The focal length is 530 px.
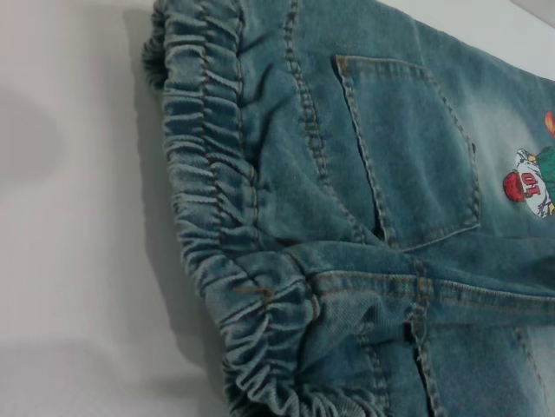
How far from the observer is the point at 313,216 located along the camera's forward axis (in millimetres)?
280

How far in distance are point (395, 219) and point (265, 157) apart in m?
0.118

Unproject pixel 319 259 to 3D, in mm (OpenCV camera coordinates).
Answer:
(24, 24, 259)

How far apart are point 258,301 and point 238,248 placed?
0.095 feet

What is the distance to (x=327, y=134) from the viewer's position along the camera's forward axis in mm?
322

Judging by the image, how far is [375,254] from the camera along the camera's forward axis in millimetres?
280

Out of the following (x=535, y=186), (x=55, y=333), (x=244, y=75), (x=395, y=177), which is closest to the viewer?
(x=55, y=333)

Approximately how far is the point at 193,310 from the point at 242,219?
0.158 feet

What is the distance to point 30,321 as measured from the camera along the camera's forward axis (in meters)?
0.201

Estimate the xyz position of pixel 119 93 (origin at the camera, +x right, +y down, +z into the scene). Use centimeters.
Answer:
(-7.2, -5.6, 25.3)

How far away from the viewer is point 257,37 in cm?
29.8

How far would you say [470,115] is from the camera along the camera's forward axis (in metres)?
0.462

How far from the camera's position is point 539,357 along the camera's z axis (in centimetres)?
40.8

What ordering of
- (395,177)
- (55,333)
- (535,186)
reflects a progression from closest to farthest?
(55,333), (395,177), (535,186)

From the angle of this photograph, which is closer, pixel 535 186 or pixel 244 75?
pixel 244 75

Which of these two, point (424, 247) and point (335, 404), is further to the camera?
point (424, 247)

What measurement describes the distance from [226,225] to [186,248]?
0.076 feet

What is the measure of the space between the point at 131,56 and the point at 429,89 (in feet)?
0.834

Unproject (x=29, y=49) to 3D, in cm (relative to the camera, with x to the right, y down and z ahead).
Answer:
(-10.4, -7.0, 23.1)

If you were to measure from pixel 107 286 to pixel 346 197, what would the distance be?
155 mm

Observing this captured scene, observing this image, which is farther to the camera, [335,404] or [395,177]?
[395,177]

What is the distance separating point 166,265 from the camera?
0.243 m

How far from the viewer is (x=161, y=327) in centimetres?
23.4
